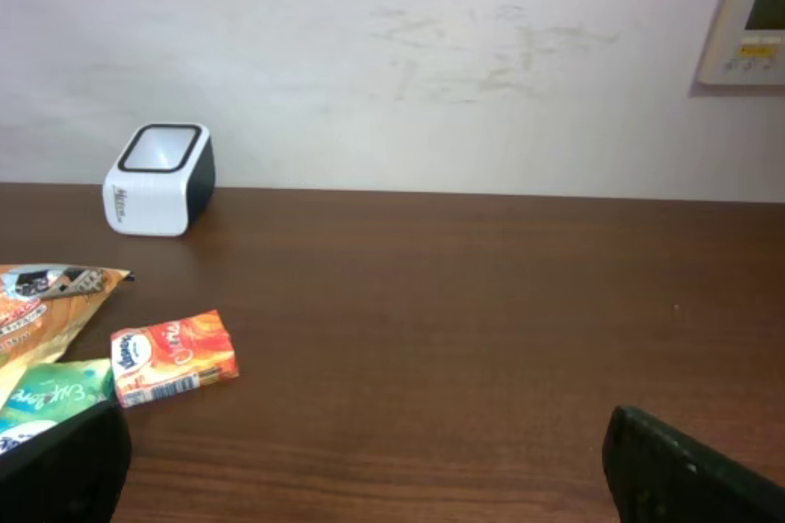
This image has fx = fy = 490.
The orange packet at (173, 357) less wide than 2 cm? Write 1 for yes and 0 for no.
0

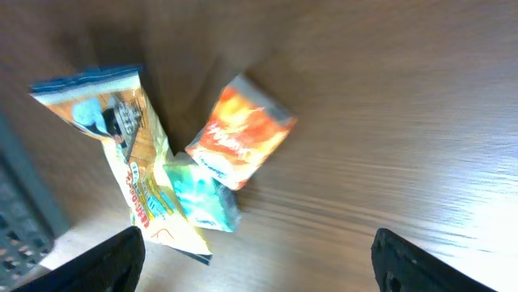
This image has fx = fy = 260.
The snack packet at (248, 126) less wide than 3 cm? Write 1 for yes and 0 for no.
0

